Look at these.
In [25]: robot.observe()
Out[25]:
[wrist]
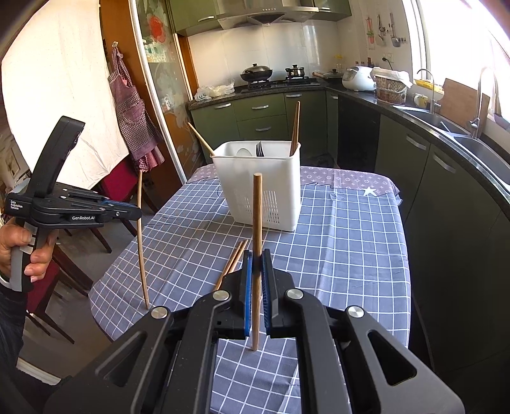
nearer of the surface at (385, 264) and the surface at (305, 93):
surface at (385, 264)
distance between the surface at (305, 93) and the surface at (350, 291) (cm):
175.6
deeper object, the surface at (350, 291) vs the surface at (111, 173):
surface at (111, 173)
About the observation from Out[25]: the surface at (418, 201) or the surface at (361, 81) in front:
surface at (418, 201)
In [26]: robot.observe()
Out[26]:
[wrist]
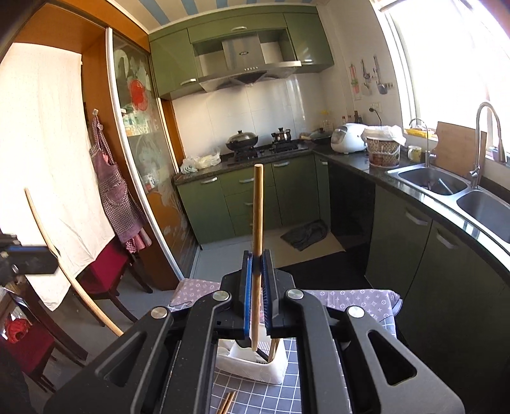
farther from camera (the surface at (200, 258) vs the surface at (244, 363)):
surface at (200, 258)
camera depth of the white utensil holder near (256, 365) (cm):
19.3
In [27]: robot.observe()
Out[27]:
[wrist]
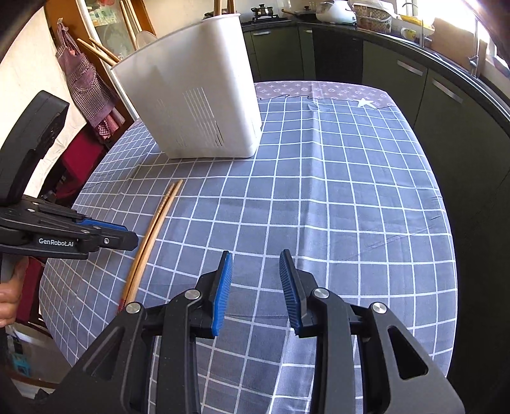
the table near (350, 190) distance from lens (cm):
17.1
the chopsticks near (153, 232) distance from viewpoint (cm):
18.6
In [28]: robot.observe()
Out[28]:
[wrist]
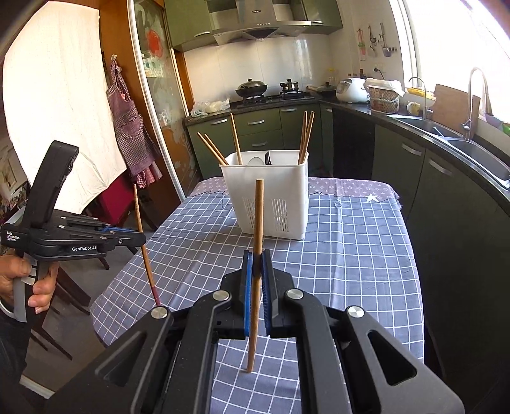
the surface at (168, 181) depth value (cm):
138.2
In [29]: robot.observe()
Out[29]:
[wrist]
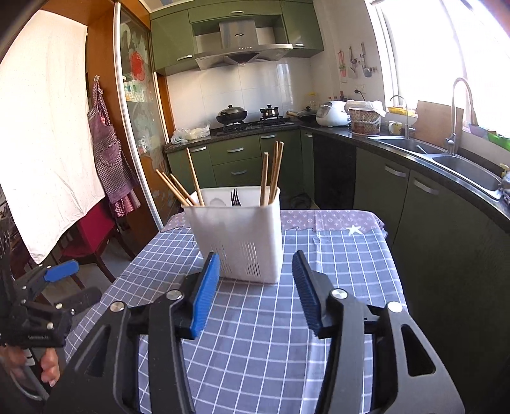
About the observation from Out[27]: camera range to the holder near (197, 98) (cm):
15.9
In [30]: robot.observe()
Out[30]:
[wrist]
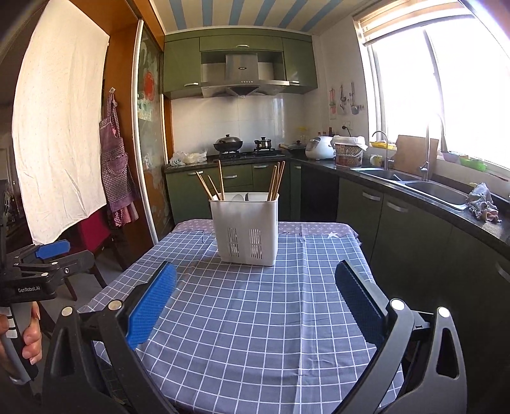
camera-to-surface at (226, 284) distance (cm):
38.7
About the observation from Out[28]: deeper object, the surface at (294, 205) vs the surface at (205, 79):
surface at (205, 79)
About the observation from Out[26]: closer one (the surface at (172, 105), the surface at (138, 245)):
surface at (138, 245)
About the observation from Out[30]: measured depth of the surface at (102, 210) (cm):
121.6
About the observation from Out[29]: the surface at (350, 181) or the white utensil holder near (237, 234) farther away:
surface at (350, 181)
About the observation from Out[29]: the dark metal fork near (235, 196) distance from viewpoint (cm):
30.8
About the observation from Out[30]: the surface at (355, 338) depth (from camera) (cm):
22.5
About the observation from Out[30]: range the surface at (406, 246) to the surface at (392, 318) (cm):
84.8
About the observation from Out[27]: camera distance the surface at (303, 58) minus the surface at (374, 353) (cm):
125.1
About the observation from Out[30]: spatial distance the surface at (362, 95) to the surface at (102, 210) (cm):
241.2
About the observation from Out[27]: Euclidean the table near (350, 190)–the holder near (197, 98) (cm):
16.9
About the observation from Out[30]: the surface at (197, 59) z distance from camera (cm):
158.4
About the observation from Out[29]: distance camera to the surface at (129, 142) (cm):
103.0
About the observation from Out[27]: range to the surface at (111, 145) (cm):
118.3
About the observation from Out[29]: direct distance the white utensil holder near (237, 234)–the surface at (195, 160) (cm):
161.9
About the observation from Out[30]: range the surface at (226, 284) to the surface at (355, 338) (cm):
27.3
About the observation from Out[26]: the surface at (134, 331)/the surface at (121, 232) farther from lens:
surface at (121, 232)
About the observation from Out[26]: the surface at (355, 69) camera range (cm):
126.4
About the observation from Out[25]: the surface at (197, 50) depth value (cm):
158.7
